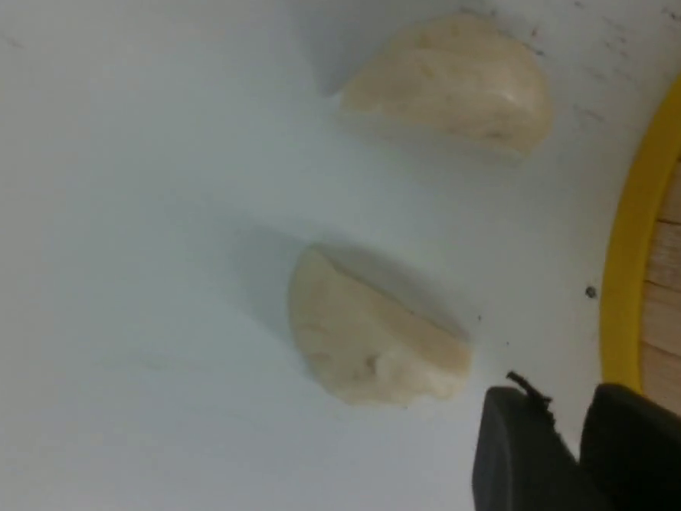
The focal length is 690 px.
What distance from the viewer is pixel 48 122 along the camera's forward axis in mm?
156

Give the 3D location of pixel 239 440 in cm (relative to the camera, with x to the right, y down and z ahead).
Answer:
(-2.7, 5.0, 18.5)

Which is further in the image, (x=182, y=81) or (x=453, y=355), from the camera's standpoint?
(x=453, y=355)

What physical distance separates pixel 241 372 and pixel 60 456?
0.049 m

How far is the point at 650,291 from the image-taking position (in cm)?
20.5

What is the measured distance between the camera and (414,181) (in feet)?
0.638

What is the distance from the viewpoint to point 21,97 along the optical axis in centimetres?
15.3

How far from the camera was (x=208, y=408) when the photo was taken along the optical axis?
0.181 metres

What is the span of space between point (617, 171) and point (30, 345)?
0.578 feet

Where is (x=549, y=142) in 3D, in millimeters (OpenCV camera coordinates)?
(61, -33, 210)

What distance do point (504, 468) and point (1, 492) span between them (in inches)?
4.99

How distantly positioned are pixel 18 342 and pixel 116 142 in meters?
0.053

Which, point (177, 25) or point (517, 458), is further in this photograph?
point (177, 25)

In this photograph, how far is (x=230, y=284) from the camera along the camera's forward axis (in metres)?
0.178

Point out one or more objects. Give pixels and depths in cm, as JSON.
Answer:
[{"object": "white table", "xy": [26, 286], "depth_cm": 15.9}, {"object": "steamer", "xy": [632, 210], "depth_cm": 21.4}]

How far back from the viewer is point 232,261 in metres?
0.178

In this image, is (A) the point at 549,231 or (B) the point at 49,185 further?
(A) the point at 549,231

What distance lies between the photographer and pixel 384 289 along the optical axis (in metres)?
0.196
